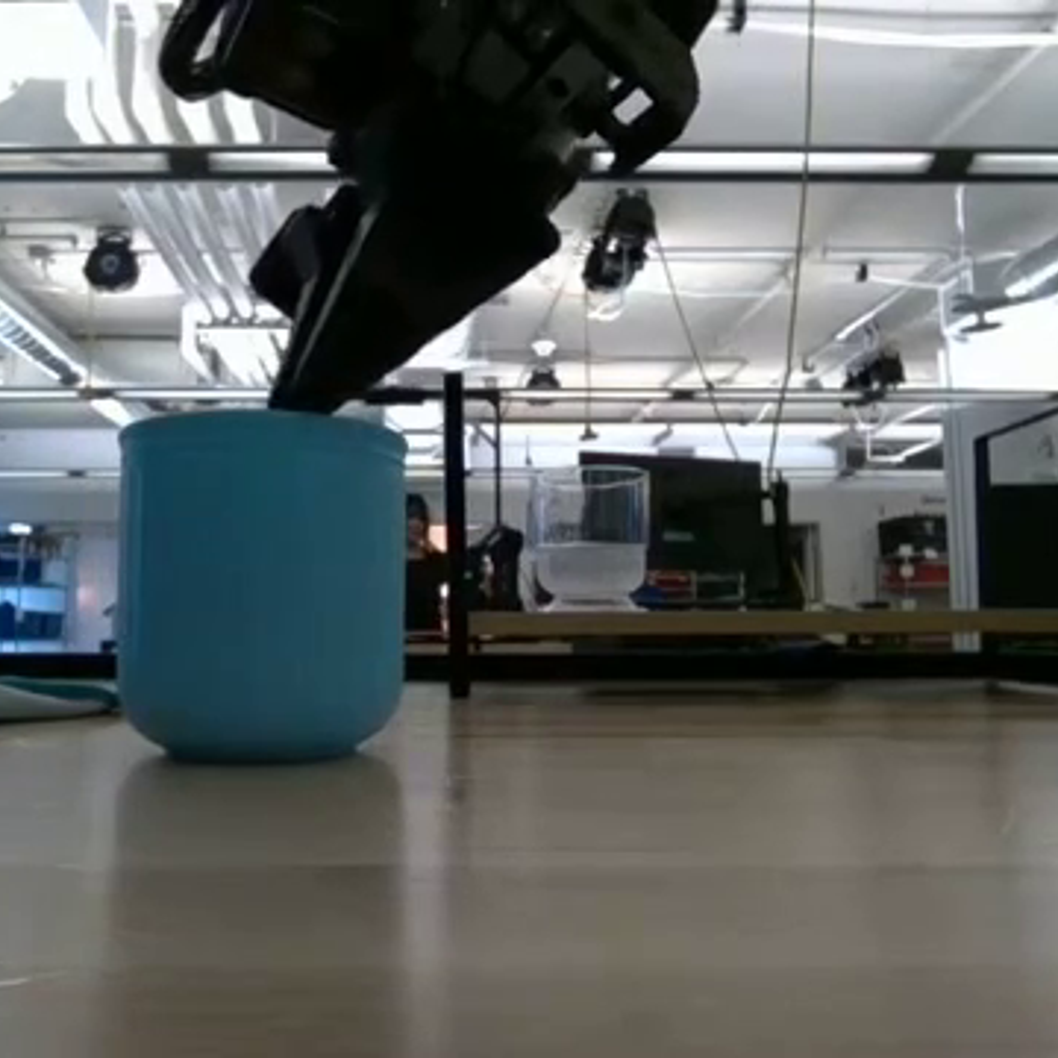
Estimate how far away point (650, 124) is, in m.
0.227
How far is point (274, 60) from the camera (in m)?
0.283
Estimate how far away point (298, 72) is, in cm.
28.6
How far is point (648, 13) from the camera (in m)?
0.213
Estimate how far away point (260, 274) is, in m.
0.350
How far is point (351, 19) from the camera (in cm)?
26.2
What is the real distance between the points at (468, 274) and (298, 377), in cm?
5.4
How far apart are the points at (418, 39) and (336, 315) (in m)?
0.084
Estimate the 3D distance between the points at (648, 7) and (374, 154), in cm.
7.4
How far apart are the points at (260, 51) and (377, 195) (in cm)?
7.0
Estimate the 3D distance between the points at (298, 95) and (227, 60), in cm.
2.3
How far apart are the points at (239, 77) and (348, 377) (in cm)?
11.2
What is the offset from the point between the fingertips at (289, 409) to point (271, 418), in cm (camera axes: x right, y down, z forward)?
-0.6, 0.1, 0.9
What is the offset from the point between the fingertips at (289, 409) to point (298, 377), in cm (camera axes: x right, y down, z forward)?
0.4, -0.7, -1.4
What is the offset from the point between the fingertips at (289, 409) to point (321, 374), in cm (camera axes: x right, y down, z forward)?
1.0, -0.8, -1.2
